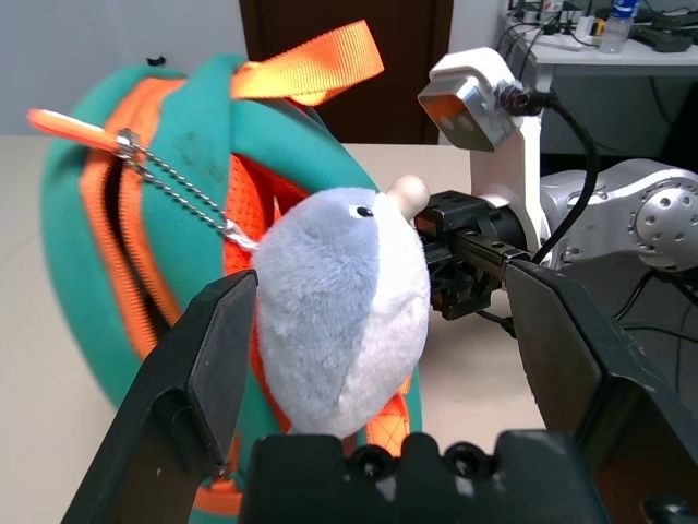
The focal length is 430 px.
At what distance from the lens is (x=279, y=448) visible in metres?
0.070

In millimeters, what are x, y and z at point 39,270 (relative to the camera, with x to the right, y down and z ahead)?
(-340, 7, 465)

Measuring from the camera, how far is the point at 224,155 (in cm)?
16.0

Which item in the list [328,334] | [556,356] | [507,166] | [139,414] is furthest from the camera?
[507,166]

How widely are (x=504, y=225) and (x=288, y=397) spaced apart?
0.518 feet

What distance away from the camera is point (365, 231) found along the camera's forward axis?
0.448ft

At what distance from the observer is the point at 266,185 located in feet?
0.572

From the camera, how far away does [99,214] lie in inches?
6.09

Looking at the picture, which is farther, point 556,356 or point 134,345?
point 134,345

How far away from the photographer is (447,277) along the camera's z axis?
0.239 meters

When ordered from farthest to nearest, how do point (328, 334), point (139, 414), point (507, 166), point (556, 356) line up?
point (507, 166) > point (328, 334) > point (556, 356) > point (139, 414)

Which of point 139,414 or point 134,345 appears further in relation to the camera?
point 134,345

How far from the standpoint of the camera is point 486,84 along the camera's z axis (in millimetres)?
213

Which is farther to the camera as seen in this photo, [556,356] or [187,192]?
[187,192]

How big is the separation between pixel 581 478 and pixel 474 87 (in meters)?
0.194

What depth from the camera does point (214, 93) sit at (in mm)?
170

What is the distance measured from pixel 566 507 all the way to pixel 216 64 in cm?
19.2

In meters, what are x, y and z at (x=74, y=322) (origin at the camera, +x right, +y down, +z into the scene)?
(-0.106, 0.023, 0.163)

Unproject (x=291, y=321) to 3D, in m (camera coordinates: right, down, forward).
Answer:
(-0.019, 0.018, 0.138)

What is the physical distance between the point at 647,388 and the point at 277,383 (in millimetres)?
104

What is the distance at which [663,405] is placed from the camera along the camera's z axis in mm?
72

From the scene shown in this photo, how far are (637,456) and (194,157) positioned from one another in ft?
0.506

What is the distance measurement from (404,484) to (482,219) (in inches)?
7.57
